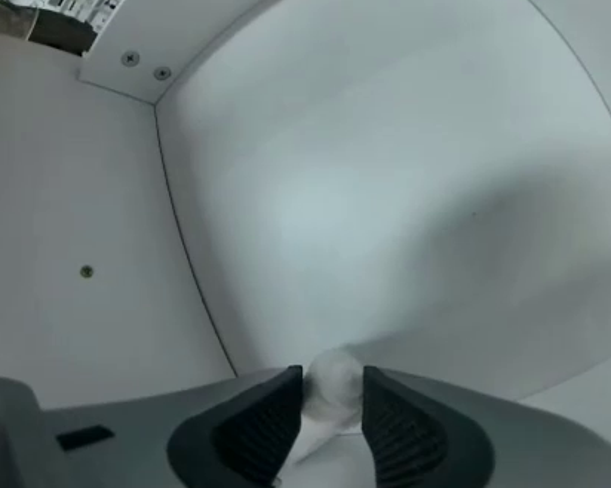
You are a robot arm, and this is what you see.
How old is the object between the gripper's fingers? I can't tell its age from the photo.
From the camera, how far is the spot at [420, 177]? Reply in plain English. Looking through the camera, the spot at [420, 177] is about 10.3 cm away.
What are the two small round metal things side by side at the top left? Screws.
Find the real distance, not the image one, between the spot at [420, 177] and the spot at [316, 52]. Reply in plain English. Taking depth into account, the spot at [420, 177] and the spot at [316, 52] are 10.6 cm apart.
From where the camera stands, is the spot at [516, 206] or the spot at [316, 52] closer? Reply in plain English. Of the two, the spot at [516, 206] and the spot at [316, 52], the one nearest the camera is the spot at [516, 206].
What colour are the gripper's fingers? The gripper's fingers are black.
